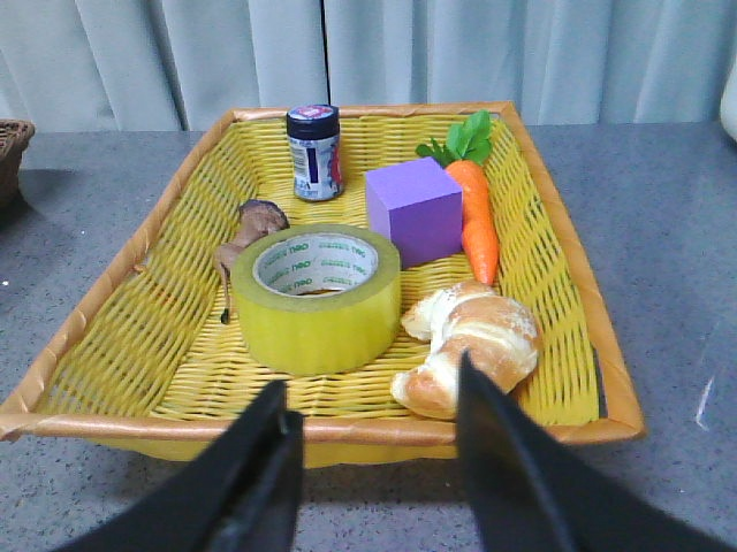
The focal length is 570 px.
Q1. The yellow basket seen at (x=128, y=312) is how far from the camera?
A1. 35.1 cm

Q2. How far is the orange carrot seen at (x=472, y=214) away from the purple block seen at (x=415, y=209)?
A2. 5.7 cm

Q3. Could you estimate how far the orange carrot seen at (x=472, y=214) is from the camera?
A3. 45.1 cm

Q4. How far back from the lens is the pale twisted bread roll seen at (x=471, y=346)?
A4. 29.8 cm

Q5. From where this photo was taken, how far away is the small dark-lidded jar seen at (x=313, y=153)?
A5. 50.4 cm

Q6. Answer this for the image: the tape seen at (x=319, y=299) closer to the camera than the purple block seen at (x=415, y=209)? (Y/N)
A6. Y

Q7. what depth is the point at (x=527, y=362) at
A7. 30.8 cm

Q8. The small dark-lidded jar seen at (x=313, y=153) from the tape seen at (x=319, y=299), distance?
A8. 20.5 cm

